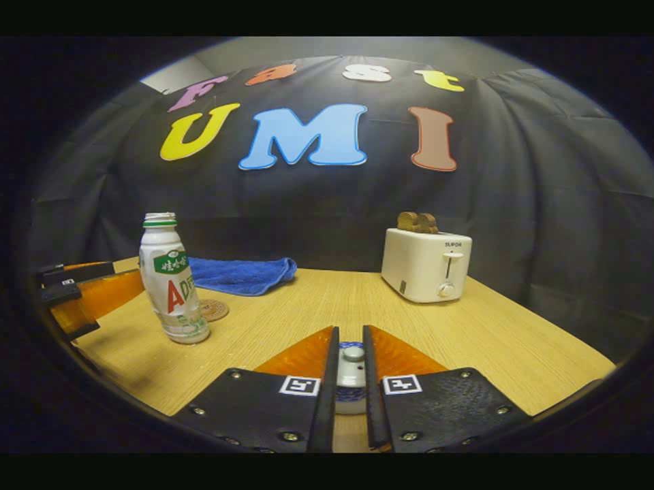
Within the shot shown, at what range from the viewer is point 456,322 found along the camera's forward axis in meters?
0.273

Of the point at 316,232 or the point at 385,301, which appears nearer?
the point at 385,301

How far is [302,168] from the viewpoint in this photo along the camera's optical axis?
533 millimetres

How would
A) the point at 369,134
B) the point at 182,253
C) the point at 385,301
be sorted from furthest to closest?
the point at 369,134 > the point at 385,301 > the point at 182,253

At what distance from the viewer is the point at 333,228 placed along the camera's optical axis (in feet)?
1.919

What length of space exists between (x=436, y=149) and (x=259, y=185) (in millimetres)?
539

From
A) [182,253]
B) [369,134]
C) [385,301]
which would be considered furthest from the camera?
[369,134]

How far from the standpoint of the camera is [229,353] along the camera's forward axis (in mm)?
195

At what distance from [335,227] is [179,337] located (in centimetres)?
49.4

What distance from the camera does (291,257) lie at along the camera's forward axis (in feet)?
2.044

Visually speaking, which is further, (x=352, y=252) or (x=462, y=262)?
(x=352, y=252)

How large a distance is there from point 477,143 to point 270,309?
2.677 ft

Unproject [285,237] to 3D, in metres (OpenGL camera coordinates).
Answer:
(-0.123, 0.025, -0.602)

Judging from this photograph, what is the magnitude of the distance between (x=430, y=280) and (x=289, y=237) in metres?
0.408

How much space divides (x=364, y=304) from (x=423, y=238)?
7.08 inches

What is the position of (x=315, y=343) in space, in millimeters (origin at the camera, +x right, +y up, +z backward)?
(-8, -67, -112)

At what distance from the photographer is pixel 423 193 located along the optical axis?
1.754ft

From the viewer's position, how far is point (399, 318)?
305 millimetres

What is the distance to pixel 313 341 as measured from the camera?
0.373ft

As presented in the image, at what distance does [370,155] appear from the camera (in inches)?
20.22

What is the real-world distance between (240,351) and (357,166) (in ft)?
1.779

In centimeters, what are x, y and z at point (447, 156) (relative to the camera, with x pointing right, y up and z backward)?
(36.3, 32.3, -48.7)

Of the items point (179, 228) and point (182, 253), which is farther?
point (179, 228)
